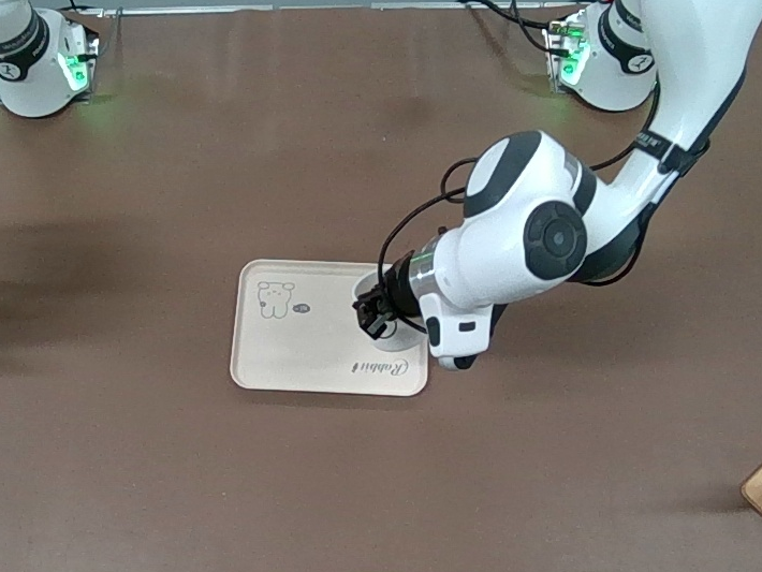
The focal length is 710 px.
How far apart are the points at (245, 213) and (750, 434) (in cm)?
86.2
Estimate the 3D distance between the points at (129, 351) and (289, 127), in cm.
48.2
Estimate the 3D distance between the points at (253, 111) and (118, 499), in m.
0.70
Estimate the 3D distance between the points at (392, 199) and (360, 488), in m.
0.49
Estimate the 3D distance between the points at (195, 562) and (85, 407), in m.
0.29
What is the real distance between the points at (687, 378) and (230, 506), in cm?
72.6
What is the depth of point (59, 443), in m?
1.07
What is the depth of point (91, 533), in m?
1.03
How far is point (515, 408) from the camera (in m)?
1.08
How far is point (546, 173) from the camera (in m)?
0.62
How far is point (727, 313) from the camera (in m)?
1.13
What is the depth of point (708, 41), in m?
0.61
